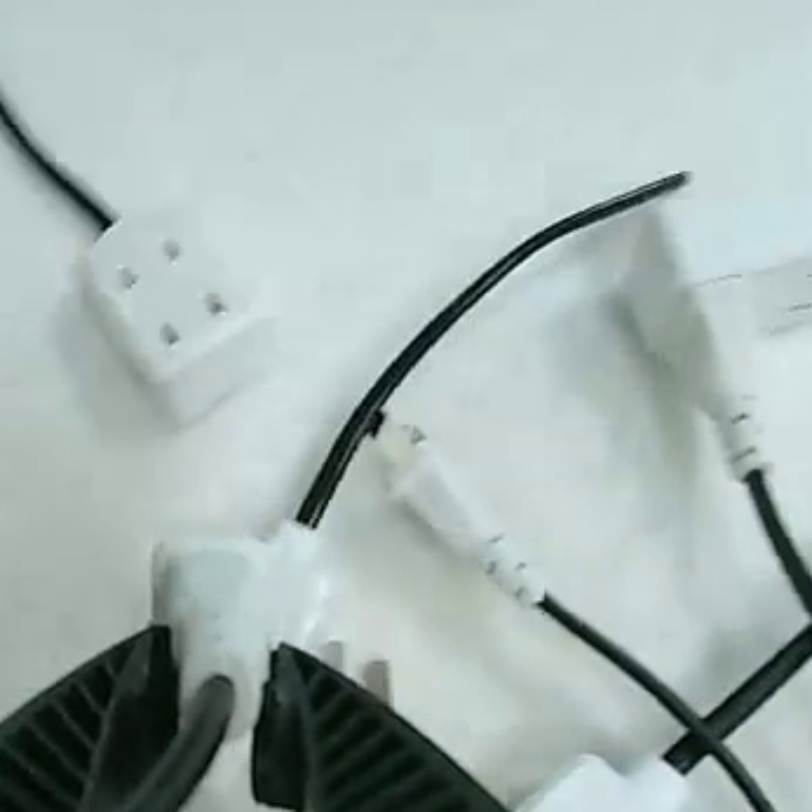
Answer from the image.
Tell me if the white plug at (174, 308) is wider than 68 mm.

No.

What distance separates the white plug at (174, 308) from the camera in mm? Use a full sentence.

In this image, the depth of the white plug at (174, 308) is roughly 242 mm.

